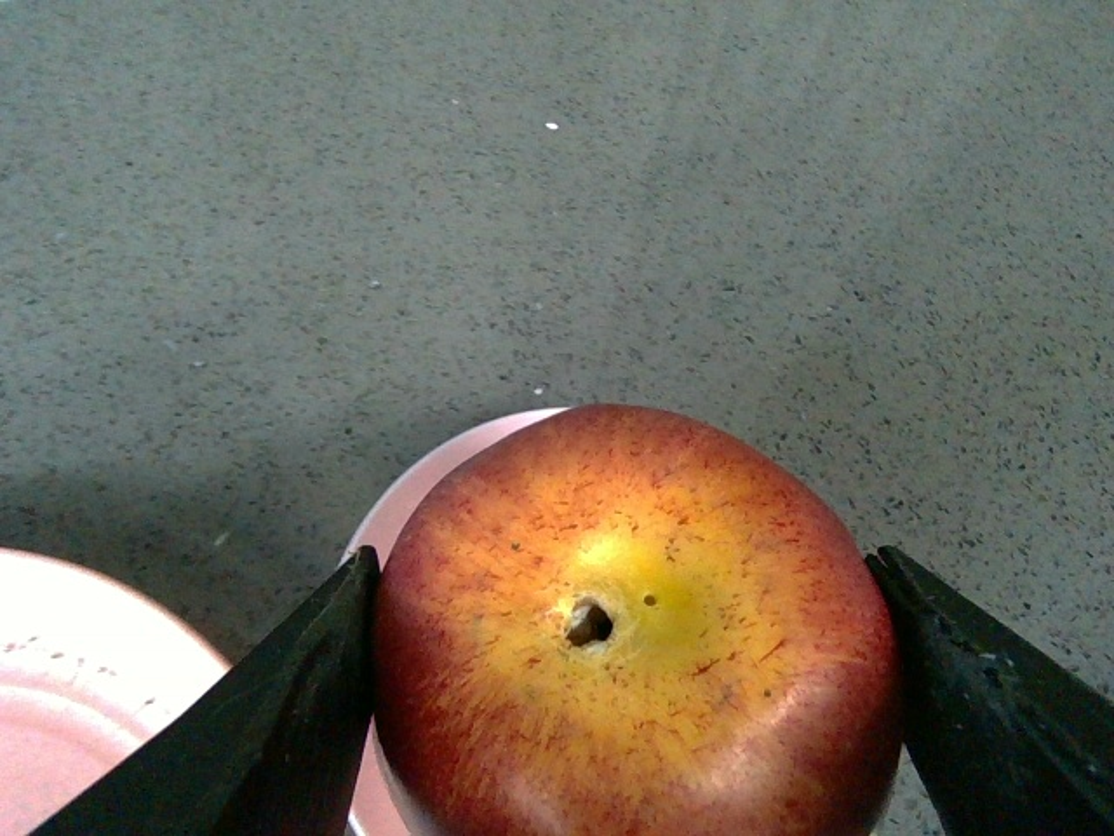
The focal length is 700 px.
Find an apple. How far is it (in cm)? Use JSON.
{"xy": [632, 636], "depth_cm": 7.8}
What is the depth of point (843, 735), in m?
0.074
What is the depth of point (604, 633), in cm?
8.1
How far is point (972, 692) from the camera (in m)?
0.076
